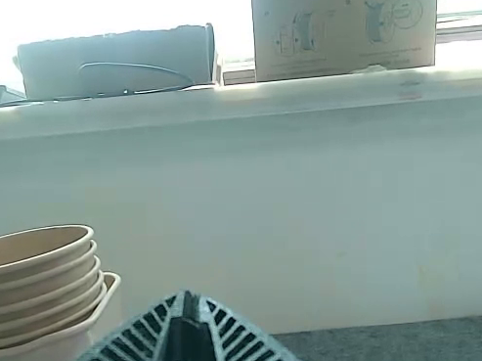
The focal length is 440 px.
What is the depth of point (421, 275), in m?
0.491
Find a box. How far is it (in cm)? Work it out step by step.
Pixel: (315, 29)
Opposite edges: (254, 32), (434, 32)
Apparent span = 434 - 254 = 180 px
Actual span ≈ 18.6 cm
Depth = focal length · actual span / apparent span = 440 · 18.6 / 180 = 45.5 cm
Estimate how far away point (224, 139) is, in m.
0.460
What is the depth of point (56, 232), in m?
0.242
